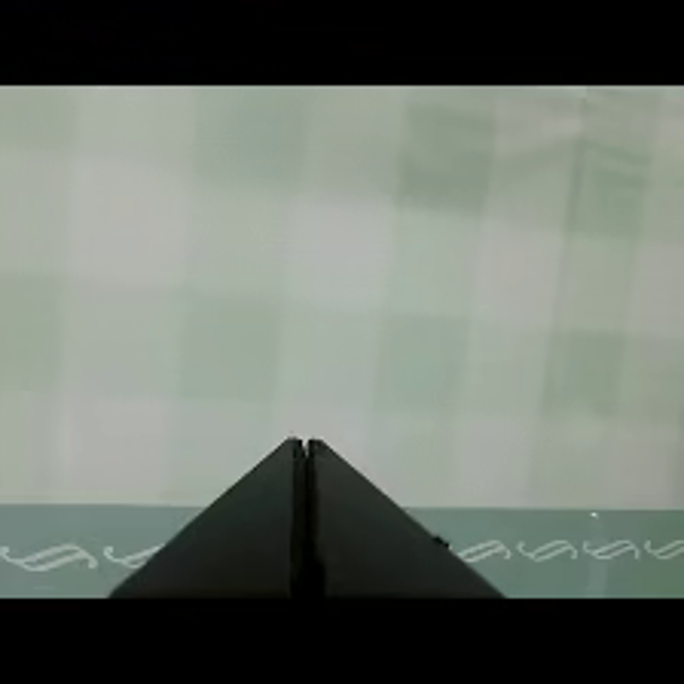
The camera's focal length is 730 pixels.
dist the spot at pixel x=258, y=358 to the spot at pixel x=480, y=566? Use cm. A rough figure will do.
14 centimetres

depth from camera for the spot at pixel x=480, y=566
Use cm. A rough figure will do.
32 centimetres

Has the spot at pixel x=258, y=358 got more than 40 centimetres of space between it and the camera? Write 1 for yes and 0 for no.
0

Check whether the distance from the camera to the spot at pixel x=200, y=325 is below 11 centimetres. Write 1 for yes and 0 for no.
0

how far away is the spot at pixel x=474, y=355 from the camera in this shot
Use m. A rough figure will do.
0.31 metres

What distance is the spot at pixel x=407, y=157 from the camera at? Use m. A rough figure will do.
0.29 metres

